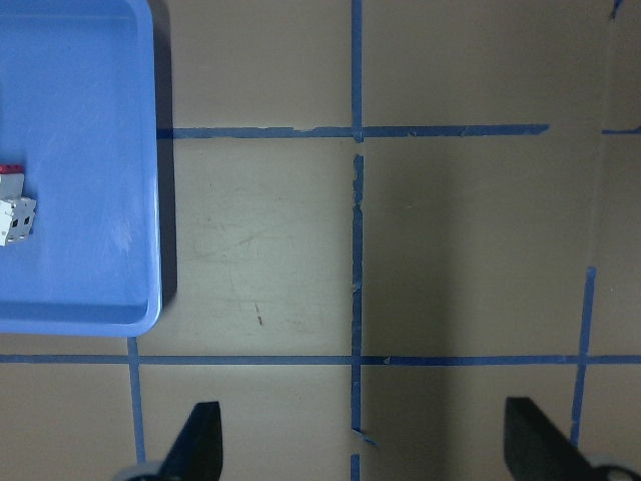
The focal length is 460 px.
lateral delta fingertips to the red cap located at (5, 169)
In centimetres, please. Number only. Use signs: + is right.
-31.5

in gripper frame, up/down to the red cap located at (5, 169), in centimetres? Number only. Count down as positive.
-9.4

